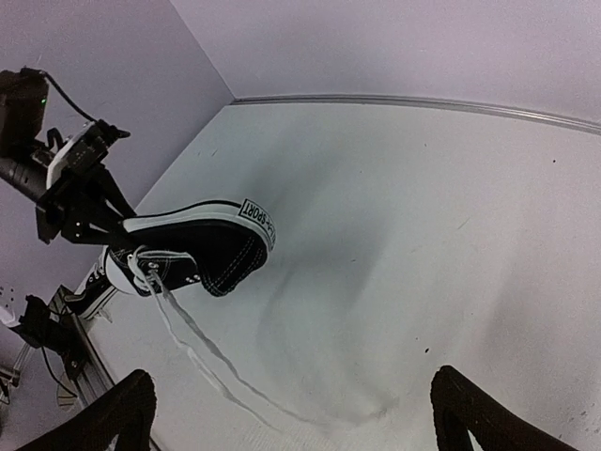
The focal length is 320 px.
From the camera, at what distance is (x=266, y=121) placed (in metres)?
0.73

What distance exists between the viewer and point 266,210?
0.55m

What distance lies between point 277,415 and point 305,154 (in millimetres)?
439

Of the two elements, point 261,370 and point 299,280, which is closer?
point 261,370

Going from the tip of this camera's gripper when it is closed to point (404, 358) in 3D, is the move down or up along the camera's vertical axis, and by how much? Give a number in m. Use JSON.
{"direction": "down", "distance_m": 0.090}

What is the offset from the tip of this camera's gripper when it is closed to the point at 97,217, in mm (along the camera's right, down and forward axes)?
(-187, -59, 173)

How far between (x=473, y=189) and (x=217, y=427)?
1.510 feet

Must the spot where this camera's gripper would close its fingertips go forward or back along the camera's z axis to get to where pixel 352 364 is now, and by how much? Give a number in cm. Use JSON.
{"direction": "forward", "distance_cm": 24.1}

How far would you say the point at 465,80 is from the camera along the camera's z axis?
48.6cm

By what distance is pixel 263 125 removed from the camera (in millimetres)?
726

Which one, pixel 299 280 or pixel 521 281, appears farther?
pixel 299 280

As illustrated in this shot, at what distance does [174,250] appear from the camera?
274 millimetres

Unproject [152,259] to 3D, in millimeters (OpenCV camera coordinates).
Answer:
(-129, 31, 277)

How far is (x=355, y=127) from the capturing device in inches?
22.68

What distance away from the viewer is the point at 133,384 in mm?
82

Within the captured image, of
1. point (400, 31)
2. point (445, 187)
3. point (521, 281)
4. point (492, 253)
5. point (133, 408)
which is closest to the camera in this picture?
point (133, 408)

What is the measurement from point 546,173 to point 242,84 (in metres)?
0.81

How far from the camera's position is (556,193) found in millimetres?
327

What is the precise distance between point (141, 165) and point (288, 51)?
1.579ft

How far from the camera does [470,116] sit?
468 millimetres

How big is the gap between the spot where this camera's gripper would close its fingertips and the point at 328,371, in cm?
27.4

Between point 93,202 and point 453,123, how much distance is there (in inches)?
20.61

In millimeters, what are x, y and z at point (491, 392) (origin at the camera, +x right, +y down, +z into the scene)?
(195, 164, 249)

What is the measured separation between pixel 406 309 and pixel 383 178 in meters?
0.21

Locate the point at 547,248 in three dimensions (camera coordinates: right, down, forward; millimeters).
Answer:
(299, 26, 299)

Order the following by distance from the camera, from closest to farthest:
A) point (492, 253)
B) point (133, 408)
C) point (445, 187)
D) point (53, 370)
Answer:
point (133, 408) → point (492, 253) → point (445, 187) → point (53, 370)

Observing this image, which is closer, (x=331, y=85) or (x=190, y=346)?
(x=190, y=346)
